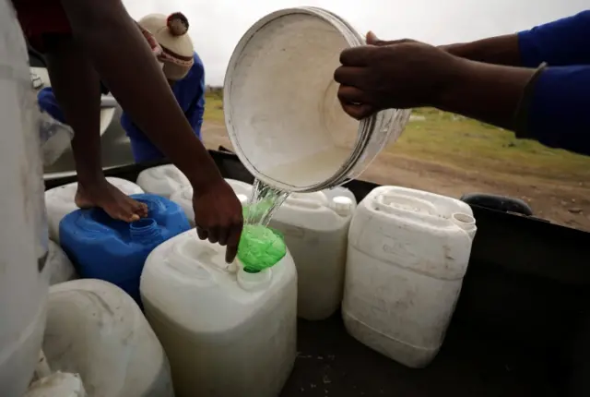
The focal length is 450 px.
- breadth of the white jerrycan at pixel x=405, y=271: 27.3 cm
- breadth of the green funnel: 9.6 cm
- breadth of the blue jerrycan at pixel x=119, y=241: 27.1 cm
